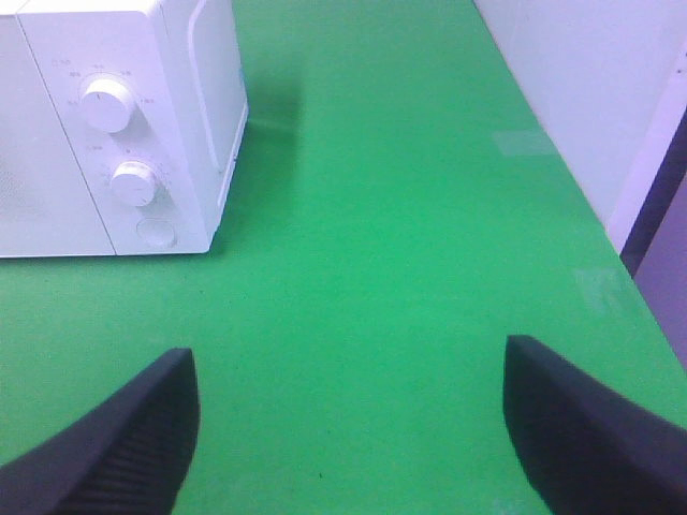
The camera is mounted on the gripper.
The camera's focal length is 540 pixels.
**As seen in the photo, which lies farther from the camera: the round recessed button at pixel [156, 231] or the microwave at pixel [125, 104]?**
The round recessed button

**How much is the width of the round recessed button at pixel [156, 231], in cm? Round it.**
~3 cm

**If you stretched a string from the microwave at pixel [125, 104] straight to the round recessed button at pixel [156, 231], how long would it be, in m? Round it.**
~0.14 m

